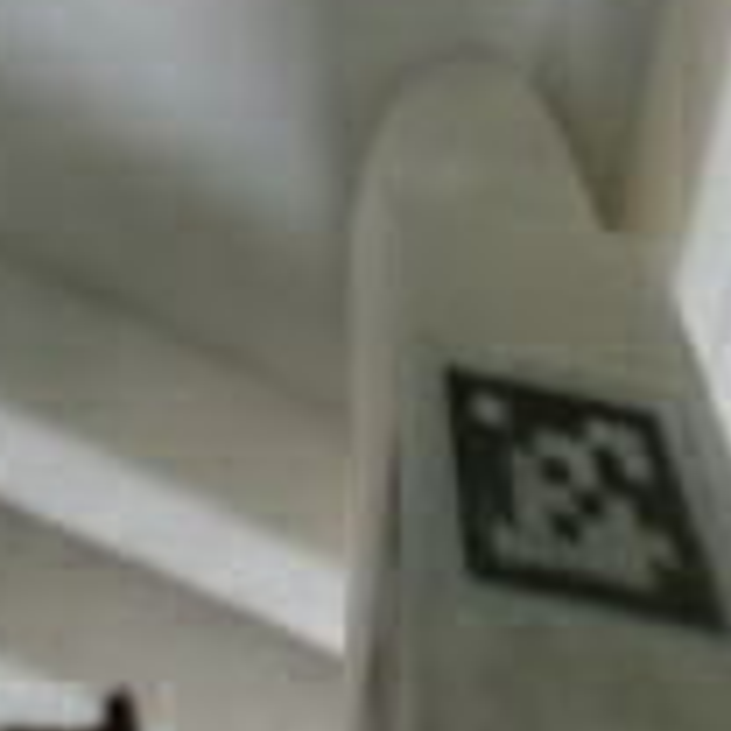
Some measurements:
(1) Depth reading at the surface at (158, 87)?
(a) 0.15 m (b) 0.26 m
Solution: a
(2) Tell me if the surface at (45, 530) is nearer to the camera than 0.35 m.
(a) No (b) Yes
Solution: b
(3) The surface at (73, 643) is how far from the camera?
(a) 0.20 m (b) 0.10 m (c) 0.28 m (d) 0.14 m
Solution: d
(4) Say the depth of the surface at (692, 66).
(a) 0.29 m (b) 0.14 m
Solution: b
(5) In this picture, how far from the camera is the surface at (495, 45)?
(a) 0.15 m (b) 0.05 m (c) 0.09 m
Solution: a
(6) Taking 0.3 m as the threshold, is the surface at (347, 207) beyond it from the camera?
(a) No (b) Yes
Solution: a
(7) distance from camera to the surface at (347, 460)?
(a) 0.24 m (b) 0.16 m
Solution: b
